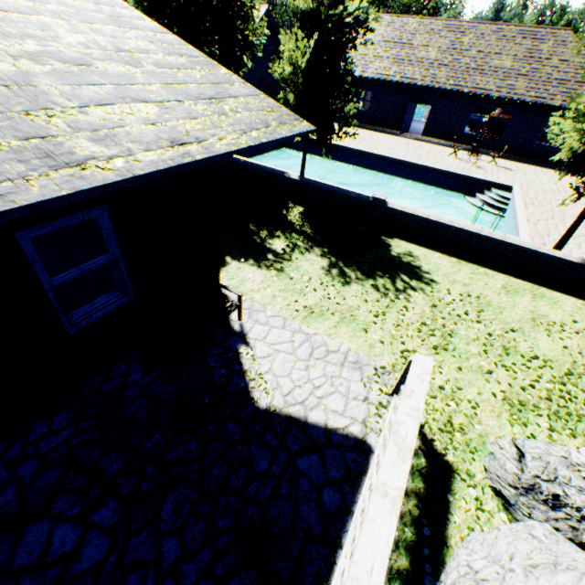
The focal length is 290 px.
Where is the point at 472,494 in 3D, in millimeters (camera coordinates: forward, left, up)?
(3912, -2402, -2696)

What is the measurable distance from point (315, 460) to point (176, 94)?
5098 millimetres

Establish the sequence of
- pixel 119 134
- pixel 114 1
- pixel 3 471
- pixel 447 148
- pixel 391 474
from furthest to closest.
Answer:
pixel 447 148 > pixel 114 1 > pixel 3 471 > pixel 391 474 > pixel 119 134

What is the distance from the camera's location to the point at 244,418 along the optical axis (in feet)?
14.6

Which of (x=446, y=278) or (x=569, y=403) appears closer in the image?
(x=569, y=403)

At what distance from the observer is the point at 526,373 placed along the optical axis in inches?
226

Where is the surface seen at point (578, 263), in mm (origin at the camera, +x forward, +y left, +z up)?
(8000, -7812, 788)

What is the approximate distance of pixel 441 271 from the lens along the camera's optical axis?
836 cm

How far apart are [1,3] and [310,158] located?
19.0 meters

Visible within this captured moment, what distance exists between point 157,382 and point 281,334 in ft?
7.75

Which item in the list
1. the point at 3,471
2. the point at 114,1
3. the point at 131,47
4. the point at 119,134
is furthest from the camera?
the point at 114,1

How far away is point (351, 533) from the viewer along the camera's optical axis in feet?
11.1

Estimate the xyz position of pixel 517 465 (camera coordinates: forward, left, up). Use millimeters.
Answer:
(4012, -3090, -2376)

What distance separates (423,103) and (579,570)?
95.3 feet

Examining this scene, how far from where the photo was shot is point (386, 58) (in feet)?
81.0

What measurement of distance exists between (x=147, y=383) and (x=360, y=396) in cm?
352

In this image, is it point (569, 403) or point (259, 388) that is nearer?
point (259, 388)

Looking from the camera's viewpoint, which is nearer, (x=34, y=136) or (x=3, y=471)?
(x=34, y=136)

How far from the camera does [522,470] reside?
393 centimetres

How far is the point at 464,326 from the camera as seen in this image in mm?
6633

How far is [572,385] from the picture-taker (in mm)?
5613

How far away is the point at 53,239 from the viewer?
298 inches

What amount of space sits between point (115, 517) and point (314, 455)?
251 cm
